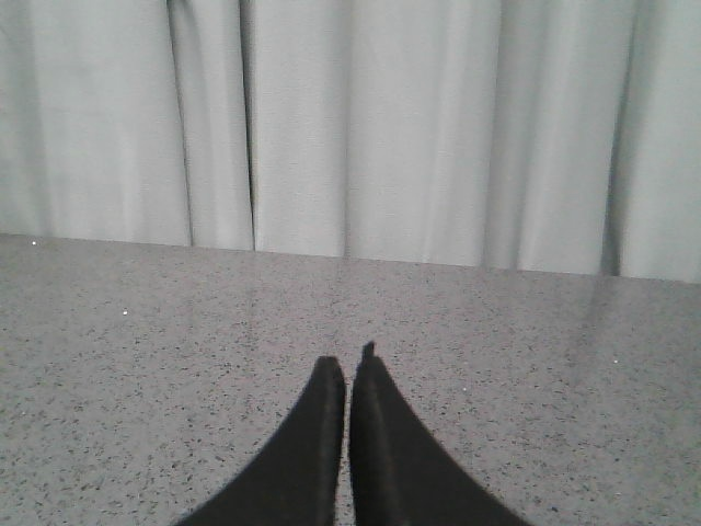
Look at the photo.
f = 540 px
| larger camera distance the point at (523,206) or the point at (84,292) | the point at (523,206) |
| the point at (7,282) depth (from camera) | 0.528 m |
| viewer distance to the point at (61,63) | 0.599 m |
| the point at (588,278) ↔ the point at (7,282) distance | 0.605 m |
